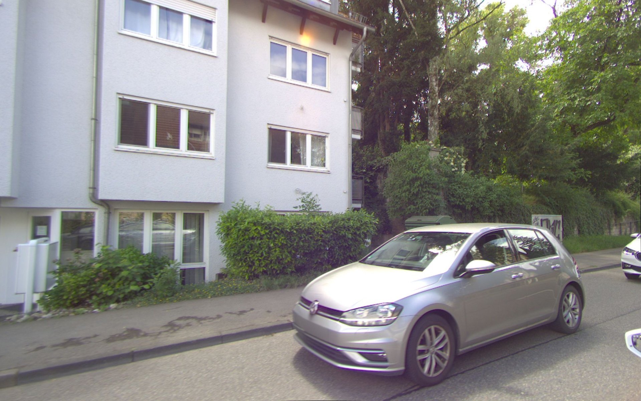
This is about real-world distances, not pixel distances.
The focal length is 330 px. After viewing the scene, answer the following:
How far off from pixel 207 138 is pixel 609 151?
76.6 feet

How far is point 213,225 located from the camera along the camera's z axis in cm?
746

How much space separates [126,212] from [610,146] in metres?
24.3

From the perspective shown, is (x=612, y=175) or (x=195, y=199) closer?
(x=195, y=199)

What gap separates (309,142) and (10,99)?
7.37m

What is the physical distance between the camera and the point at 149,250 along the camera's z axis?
25.1 feet

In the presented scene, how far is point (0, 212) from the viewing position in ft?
24.5

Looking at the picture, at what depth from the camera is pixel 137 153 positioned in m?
7.78

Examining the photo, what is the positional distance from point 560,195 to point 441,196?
832 cm

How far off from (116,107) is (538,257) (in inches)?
346

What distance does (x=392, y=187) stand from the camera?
39.6ft

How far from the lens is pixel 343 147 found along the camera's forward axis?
37.2 feet

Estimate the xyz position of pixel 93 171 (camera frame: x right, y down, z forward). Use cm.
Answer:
(-538, -70, 773)

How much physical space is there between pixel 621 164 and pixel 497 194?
11415 millimetres

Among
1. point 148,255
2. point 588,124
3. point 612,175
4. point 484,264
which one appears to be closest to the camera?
point 484,264

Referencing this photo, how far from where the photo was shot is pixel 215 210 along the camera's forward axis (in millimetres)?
9141

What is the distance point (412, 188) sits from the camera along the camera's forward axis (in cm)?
1101

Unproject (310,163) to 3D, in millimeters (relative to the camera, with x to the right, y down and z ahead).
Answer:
(-390, -1228, 10820)

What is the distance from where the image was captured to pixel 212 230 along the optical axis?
9.08m

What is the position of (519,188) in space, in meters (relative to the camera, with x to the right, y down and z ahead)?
(10.06, -0.72, 16.80)

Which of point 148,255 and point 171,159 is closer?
point 148,255

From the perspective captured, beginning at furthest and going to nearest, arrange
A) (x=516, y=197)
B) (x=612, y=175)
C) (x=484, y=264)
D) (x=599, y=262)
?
1. (x=612, y=175)
2. (x=516, y=197)
3. (x=599, y=262)
4. (x=484, y=264)

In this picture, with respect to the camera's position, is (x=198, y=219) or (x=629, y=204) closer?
(x=198, y=219)
